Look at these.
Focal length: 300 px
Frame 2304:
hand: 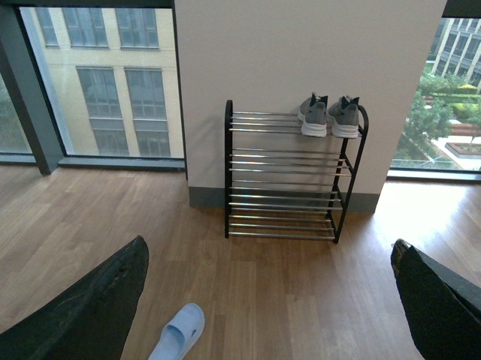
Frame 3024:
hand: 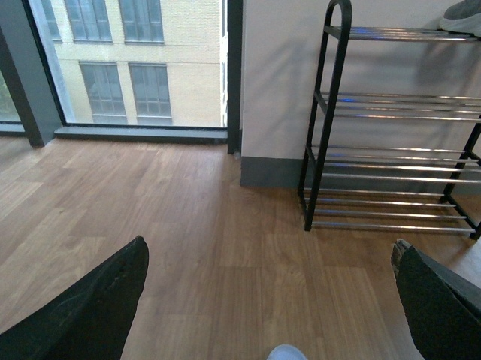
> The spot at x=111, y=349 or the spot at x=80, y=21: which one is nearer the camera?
spot at x=111, y=349
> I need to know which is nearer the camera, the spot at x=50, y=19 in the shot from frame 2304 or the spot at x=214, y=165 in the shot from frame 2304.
spot at x=214, y=165 in the shot from frame 2304
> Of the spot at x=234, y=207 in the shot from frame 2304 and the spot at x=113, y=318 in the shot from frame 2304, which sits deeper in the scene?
spot at x=234, y=207 in the shot from frame 2304
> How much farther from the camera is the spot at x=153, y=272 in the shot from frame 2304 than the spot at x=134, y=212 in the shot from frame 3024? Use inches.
5.5
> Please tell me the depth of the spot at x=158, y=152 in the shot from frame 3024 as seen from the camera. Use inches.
52.1
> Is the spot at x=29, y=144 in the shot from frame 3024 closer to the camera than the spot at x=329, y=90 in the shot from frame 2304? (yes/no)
no
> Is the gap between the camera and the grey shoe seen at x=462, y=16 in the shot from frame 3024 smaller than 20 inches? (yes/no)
no
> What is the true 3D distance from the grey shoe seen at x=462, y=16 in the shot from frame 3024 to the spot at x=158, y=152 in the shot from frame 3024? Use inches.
43.5
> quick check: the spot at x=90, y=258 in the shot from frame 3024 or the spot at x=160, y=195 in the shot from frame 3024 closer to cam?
spot at x=90, y=258 in the shot from frame 3024
